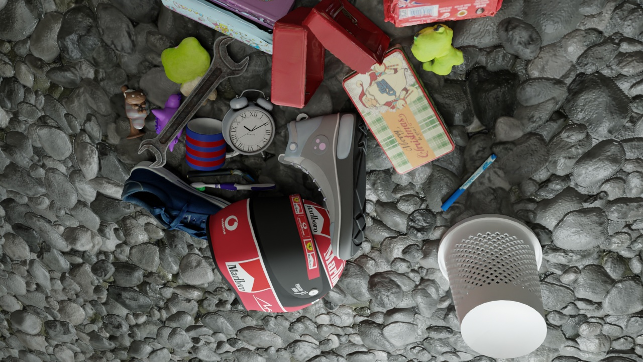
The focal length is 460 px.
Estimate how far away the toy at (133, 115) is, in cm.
89.1
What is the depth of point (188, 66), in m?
0.804
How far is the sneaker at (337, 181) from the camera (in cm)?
80.9
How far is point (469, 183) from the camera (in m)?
0.841
